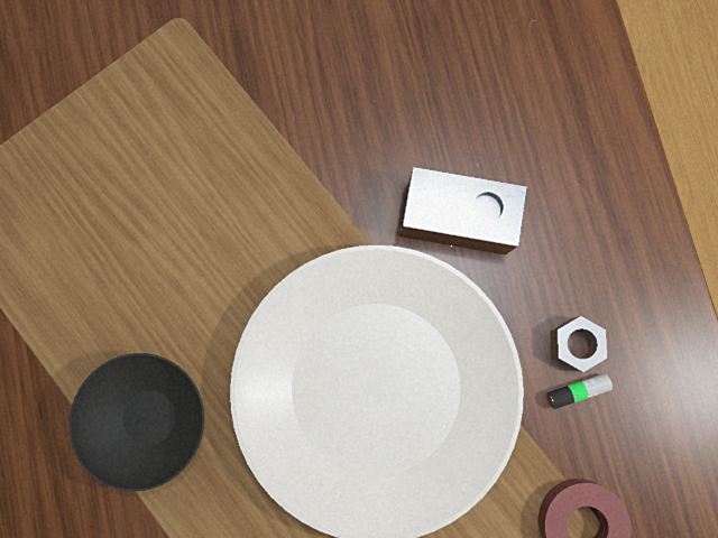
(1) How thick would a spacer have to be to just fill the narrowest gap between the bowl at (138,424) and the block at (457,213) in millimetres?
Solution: 203
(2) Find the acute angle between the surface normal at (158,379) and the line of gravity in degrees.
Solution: 36
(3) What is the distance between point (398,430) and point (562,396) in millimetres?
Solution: 134
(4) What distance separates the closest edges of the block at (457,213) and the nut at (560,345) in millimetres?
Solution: 73
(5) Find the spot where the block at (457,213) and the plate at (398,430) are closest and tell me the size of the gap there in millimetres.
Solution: 14
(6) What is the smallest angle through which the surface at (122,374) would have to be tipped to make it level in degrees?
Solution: 42
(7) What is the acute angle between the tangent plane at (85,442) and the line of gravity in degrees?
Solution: 37
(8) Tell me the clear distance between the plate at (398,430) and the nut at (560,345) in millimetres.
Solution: 34
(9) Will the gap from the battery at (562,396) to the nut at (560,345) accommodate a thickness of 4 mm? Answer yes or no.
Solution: yes
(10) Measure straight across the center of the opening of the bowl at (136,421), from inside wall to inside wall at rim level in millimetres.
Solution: 101
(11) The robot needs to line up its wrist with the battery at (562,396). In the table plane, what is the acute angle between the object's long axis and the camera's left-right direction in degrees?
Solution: 18
